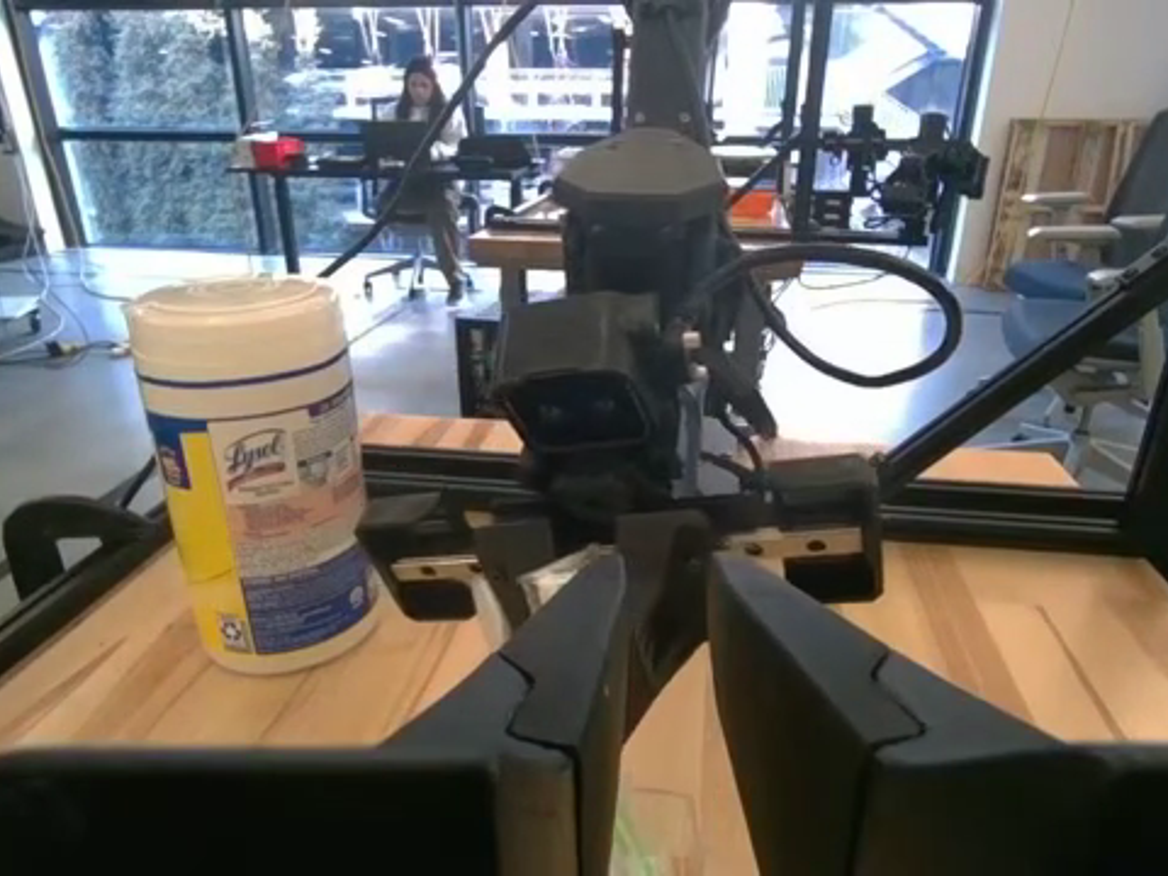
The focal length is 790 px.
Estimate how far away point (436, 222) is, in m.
3.99
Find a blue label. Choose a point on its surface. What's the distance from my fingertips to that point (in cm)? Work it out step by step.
Where the fingertips would meet: at (674, 583), depth ~ 11.0 cm
Blue label: at (307, 604), depth ~ 44.9 cm
Ahead = object depth - fingertip depth = 44.9 - 11.0 = 33.9 cm
Right of the fingertips ~ -17.7 cm
Down from the fingertips ~ 7.2 cm
Total distance = sqrt(ahead**2 + right**2 + down**2) = sqrt(33.9**2 + (-17.7)**2 + 7.2**2) = 38.9 cm
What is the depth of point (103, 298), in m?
4.25
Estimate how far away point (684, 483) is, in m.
0.29
